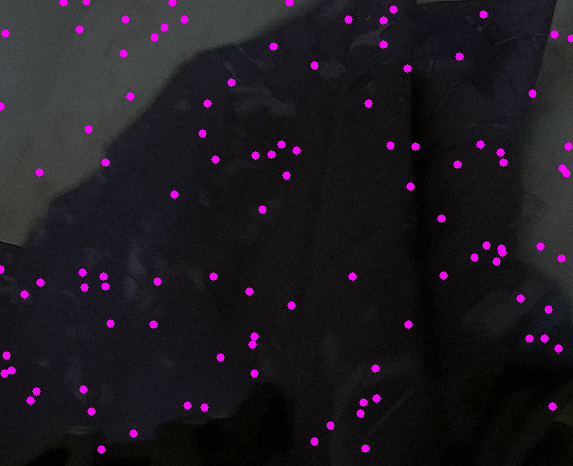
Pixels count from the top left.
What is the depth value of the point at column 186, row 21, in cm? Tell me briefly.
47.3 cm.
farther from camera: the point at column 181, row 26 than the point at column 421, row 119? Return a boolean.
true
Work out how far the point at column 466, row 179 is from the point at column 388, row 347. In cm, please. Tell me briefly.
4.9 cm or so.
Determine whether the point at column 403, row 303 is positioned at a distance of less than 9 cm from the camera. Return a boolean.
false
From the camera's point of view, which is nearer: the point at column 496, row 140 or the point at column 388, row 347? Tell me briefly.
The point at column 388, row 347 sits closer.
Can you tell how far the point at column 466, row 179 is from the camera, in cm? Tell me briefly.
Looks like 12.6 cm.
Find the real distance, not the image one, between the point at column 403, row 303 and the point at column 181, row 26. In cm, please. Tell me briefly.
Around 43.8 cm.
